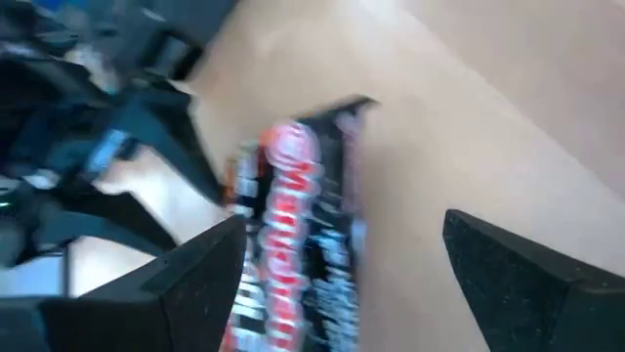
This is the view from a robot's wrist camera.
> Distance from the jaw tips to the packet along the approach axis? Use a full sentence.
In the gripper's forward direction, the gap from the tips to the packet measures 3.3 cm.
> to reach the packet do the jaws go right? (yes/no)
No
